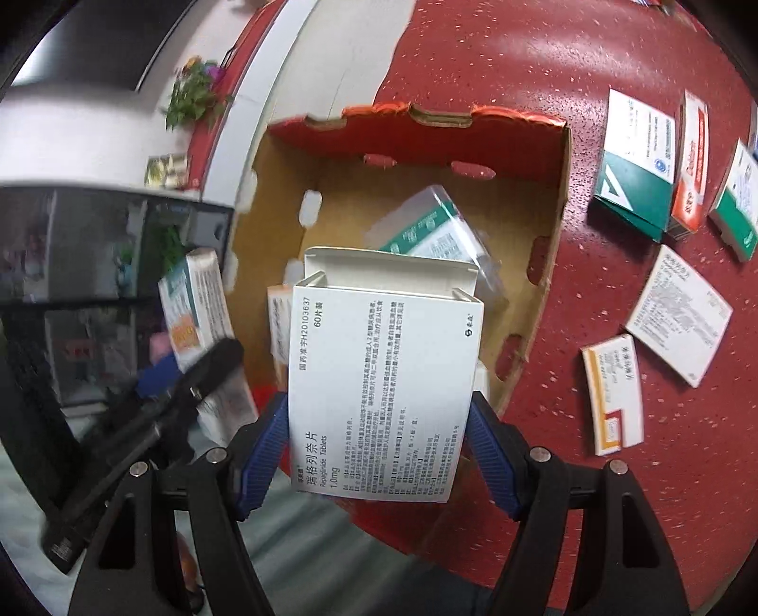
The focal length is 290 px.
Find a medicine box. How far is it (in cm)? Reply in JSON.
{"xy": [384, 379], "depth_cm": 9.9}
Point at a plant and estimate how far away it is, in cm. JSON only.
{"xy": [194, 97], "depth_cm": 92.3}
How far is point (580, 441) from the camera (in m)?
0.18
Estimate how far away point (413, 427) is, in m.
0.10
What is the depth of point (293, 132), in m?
0.22
